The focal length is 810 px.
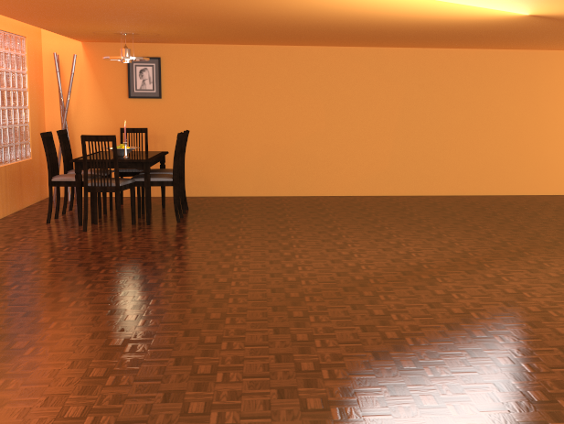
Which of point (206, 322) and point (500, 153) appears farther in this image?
point (500, 153)

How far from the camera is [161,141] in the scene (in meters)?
9.34

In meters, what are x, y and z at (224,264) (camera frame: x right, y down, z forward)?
(-0.38, 0.35, 5.50)

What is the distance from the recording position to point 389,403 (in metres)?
2.92

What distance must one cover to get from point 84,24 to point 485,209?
4.26m

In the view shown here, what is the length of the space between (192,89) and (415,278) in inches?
196

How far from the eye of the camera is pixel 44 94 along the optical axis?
924 centimetres

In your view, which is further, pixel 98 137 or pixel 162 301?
pixel 98 137

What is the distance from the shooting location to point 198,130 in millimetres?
9330

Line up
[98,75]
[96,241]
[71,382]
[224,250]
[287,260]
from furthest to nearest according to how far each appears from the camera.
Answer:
[98,75], [96,241], [224,250], [287,260], [71,382]

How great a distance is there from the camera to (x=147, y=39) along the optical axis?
8682 millimetres

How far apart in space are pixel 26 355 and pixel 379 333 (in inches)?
61.7

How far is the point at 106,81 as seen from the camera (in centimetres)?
923

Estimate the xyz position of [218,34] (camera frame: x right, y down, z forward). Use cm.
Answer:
(-59, -169, 782)

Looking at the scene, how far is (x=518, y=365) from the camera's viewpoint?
3309 millimetres

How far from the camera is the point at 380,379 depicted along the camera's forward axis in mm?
3179

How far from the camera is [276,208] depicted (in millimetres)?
8375

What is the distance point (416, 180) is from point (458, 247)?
3.48 m

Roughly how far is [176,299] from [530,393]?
2166 mm

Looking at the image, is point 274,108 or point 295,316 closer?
point 295,316

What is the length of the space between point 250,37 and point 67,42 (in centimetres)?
231

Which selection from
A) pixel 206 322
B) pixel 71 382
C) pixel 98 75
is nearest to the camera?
pixel 71 382

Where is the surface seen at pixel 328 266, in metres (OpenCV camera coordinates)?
(0.31, 0.36, 5.38)
